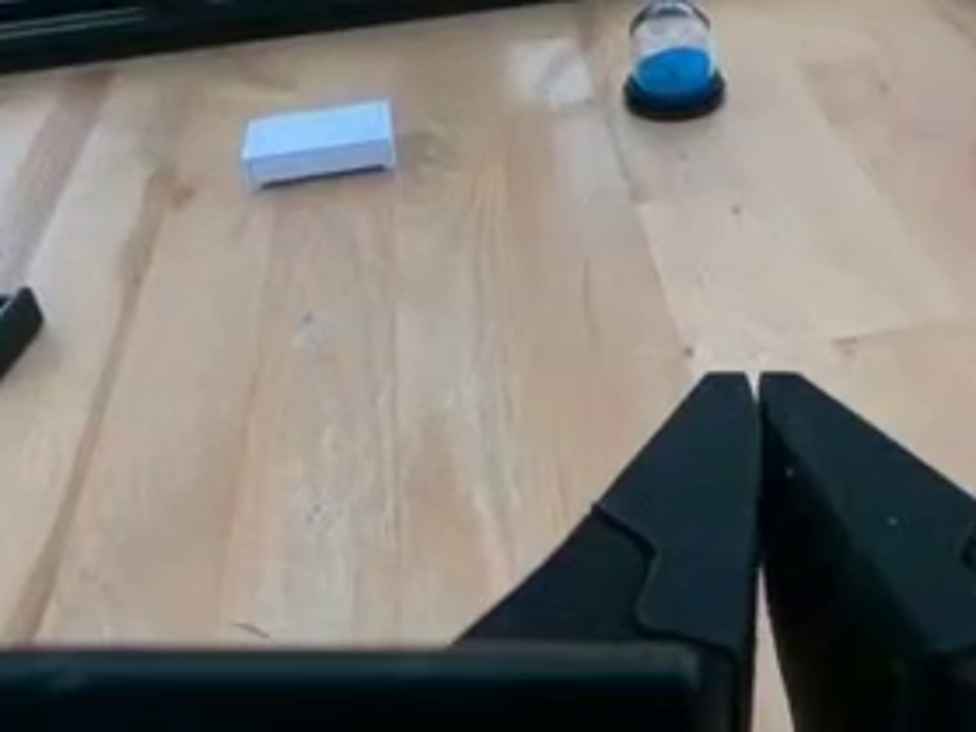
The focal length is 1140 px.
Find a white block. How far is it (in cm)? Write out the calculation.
Pixel: (316, 141)
Edges: (244, 154), (393, 133)
Size in the image = sqrt((393 - 244)^2 + (154 - 133)^2) = 150 px
True size ≈ 6.1 cm
Depth = focal length * true size / size in the image = 1140 * 6.1 / 150 = 46.4 cm
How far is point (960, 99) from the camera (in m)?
0.499
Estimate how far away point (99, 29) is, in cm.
58.1
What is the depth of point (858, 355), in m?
0.365
